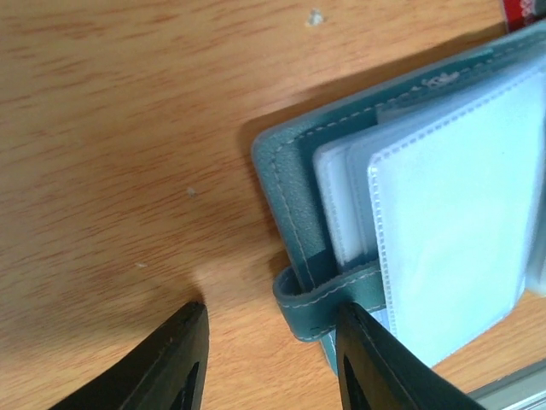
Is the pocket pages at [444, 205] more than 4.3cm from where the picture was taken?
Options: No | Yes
Yes

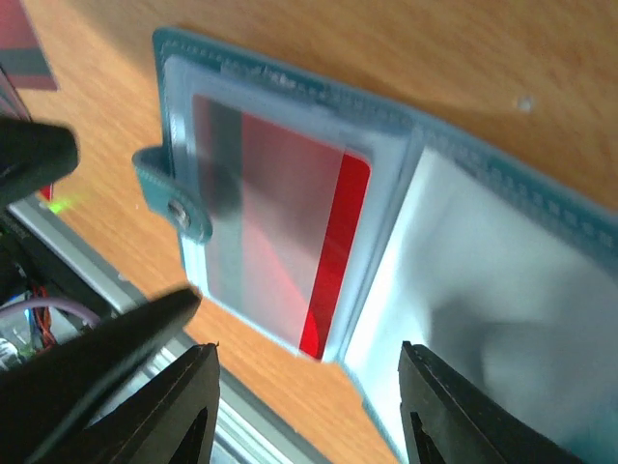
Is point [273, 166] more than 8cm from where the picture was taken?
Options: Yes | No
Yes

